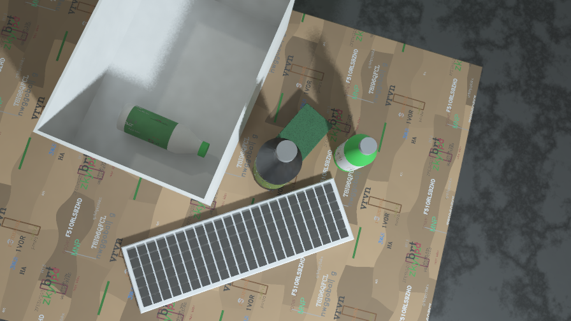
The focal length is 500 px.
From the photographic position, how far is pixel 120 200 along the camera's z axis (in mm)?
965

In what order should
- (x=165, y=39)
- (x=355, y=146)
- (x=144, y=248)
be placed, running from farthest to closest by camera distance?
(x=165, y=39) > (x=144, y=248) > (x=355, y=146)

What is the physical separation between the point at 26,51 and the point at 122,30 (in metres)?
0.195

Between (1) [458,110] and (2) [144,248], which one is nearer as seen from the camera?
(2) [144,248]

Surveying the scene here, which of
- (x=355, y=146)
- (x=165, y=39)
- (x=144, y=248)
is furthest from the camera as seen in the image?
(x=165, y=39)

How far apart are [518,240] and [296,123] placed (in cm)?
120.0

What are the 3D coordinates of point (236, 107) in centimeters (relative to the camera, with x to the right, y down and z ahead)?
(-9.9, -10.8, 100.8)

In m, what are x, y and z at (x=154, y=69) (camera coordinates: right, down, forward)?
(-0.264, -0.183, 1.000)

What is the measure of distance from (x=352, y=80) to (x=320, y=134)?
146 millimetres

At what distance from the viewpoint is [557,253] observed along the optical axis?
1.798 meters

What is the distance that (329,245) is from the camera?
98.2cm

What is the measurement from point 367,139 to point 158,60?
45.5 centimetres

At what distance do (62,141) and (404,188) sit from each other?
65.4cm

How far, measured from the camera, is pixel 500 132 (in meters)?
1.833

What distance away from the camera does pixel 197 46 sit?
1015 millimetres

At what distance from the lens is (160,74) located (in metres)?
1.000

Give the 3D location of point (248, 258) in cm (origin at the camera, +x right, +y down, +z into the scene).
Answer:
(-7.1, 19.0, 96.0)

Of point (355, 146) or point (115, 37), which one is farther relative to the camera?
point (115, 37)

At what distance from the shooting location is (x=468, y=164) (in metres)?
1.804

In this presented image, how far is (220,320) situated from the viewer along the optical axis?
95.7 cm

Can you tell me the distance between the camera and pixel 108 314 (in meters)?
0.938

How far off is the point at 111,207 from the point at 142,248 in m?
0.102

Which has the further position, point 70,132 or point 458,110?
point 458,110
